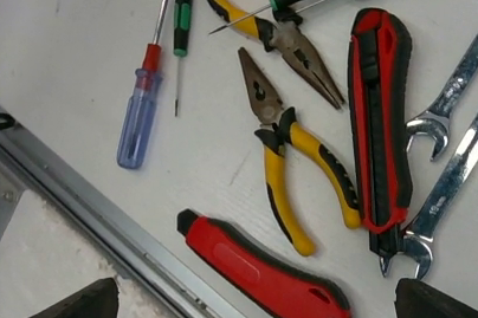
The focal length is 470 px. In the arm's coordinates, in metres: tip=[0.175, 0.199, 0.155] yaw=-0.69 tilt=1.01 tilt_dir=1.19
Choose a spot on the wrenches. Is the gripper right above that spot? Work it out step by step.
Wrenches: at (470, 150)
Going straight down, the gripper lands at: (372, 276)
Offset right in the picture: about 0.063 m
Offset up in the picture: about 0.075 m
Picture right, in the arm's axes = (cos(yaw), sin(yaw)) = (cos(-0.69), sin(-0.69)) = (0.771, -0.637)
Picture up, in the arm's axes = (-sin(yaw), cos(yaw)) = (0.637, 0.771)
Move = offset right * picture right + offset up * picture up = 0.063 * (0.771, -0.637) + 0.075 * (0.637, 0.771) = (0.096, 0.018) m
Target = tip + move = (0.175, 0.199) + (0.096, 0.018) = (0.271, 0.217) m
Length of the move = sqrt(0.096^2 + 0.018^2) = 0.098 m
Lined up (within 0.02 m)? 0.098 >= 0.02, so no
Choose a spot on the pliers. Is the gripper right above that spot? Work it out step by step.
Pliers: at (276, 132)
Going straight down, the gripper lands at: (372, 276)
Offset right in the picture: about -0.060 m
Offset up in the picture: about 0.100 m
Picture right, in the arm's axes = (cos(yaw), sin(yaw)) = (cos(-0.69), sin(-0.69)) = (0.771, -0.637)
Picture up, in the arm's axes = (-sin(yaw), cos(yaw)) = (0.637, 0.771)
Move = offset right * picture right + offset up * picture up = -0.060 * (0.771, -0.637) + 0.100 * (0.637, 0.771) = (0.017, 0.115) m
Target = tip + move = (0.175, 0.199) + (0.017, 0.115) = (0.192, 0.314) m
Length of the move = sqrt(0.017^2 + 0.115^2) = 0.116 m
Lined up (within 0.02 m)? 0.116 >= 0.02, so no
